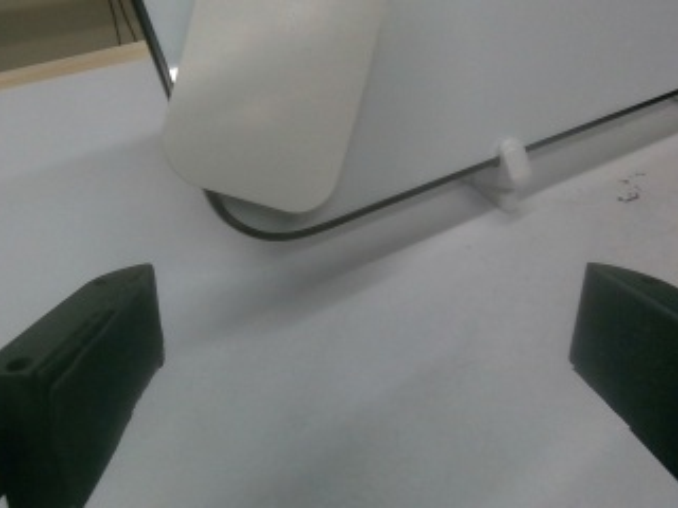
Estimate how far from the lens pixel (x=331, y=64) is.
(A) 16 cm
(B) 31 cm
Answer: (A) 16 cm
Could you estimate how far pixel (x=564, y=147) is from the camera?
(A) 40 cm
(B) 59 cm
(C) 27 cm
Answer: (C) 27 cm
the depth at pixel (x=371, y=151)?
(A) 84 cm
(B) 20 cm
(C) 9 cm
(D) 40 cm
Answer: (B) 20 cm
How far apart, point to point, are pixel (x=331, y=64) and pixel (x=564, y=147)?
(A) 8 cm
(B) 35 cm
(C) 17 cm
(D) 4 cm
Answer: (C) 17 cm
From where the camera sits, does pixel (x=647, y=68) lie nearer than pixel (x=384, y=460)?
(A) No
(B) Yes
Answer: (A) No
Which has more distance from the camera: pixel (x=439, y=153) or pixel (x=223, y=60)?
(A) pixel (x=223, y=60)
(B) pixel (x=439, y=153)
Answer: (B) pixel (x=439, y=153)
